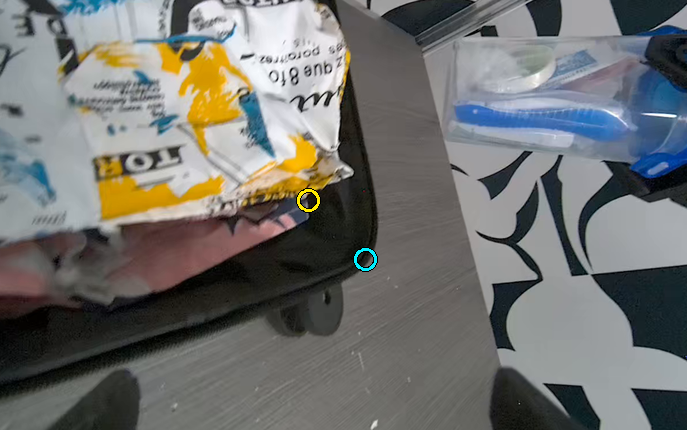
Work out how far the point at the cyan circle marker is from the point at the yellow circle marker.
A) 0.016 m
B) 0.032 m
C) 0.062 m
C
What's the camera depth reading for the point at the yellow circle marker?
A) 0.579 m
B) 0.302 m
B
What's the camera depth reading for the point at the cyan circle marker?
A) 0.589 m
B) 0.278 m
B
